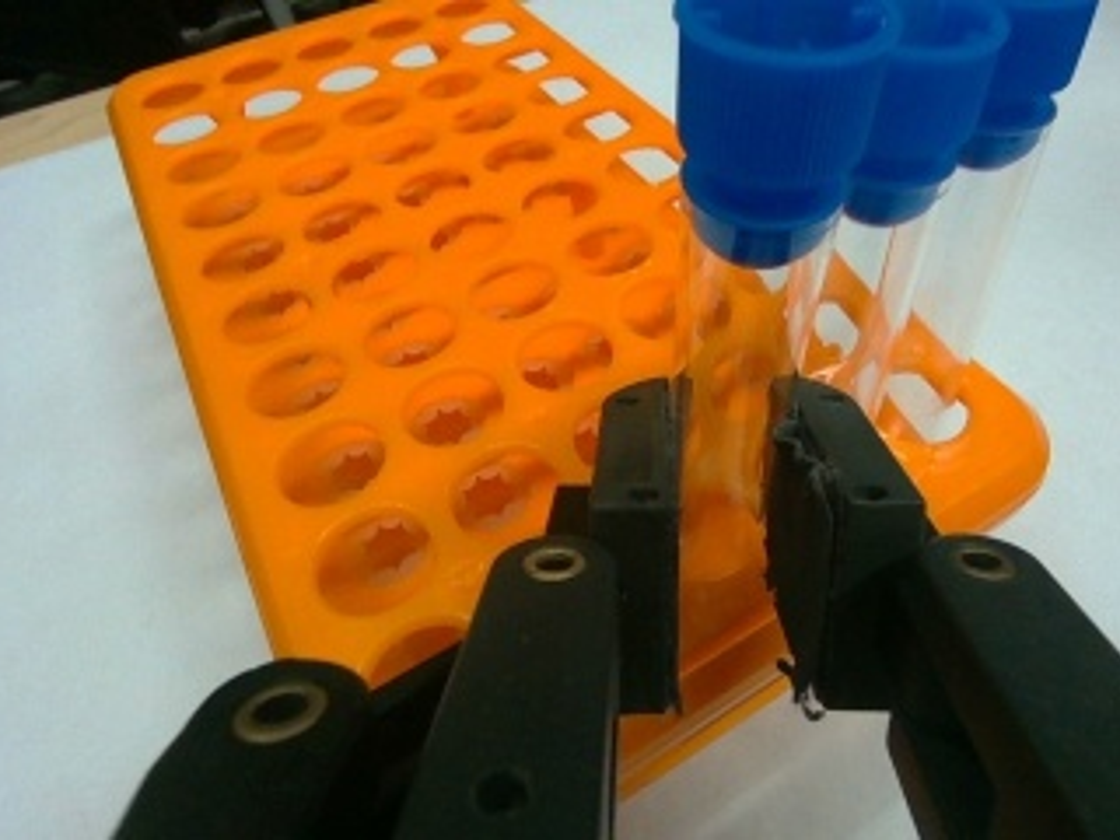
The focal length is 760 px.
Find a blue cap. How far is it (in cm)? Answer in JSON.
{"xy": [778, 57], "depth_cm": 4.9}
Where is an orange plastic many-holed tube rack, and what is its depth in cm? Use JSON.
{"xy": [400, 173], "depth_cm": 18.3}
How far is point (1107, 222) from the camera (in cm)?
23.3
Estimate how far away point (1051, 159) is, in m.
0.26
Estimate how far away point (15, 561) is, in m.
0.18
